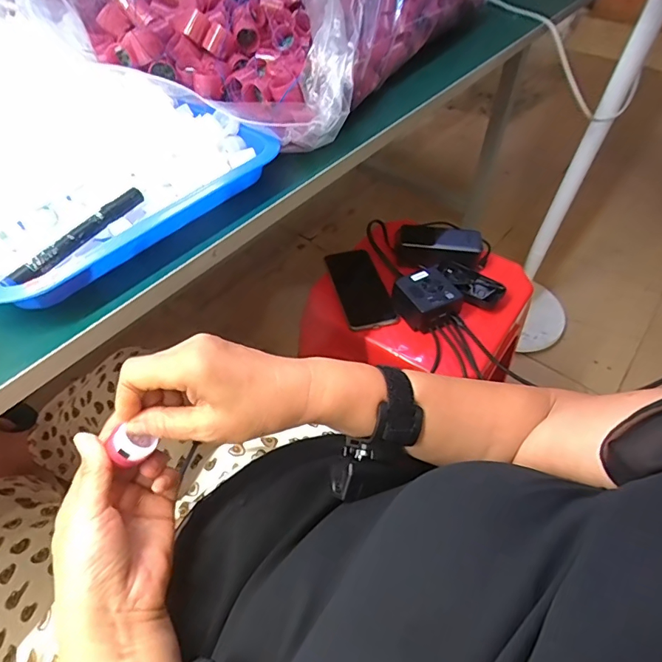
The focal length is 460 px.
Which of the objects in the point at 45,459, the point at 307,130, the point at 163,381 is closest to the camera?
the point at 163,381

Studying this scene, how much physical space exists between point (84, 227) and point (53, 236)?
2.02 inches

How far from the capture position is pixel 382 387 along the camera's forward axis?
13.11 inches

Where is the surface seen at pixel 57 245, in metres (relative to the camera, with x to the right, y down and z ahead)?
(-0.209, -0.065, 0.351)

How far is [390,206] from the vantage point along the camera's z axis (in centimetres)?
147.0

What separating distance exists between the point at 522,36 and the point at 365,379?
2.645ft

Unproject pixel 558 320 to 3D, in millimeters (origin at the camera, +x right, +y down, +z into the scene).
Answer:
(612, -29, 1234)

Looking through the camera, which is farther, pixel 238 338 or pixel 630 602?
pixel 238 338

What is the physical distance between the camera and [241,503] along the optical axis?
0.364 meters

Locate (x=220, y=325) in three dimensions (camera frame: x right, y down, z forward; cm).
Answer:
(-31.2, -1.6, 129.6)

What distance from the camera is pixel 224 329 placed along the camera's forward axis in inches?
51.33

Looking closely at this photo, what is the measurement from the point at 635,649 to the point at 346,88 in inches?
19.67

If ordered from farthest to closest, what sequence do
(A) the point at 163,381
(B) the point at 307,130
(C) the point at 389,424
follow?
1. (B) the point at 307,130
2. (C) the point at 389,424
3. (A) the point at 163,381

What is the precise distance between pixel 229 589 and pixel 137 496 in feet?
0.309

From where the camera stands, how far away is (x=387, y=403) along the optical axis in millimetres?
329

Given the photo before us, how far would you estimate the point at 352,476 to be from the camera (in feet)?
1.105

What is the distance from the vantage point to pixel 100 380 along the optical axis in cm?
64.2

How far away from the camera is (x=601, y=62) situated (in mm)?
1657

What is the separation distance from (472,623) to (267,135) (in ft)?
1.377

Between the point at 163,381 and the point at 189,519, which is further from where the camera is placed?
the point at 189,519

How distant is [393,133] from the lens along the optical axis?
1.671ft

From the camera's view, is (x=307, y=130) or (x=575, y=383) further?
(x=575, y=383)

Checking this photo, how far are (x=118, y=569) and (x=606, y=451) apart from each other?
0.299 metres
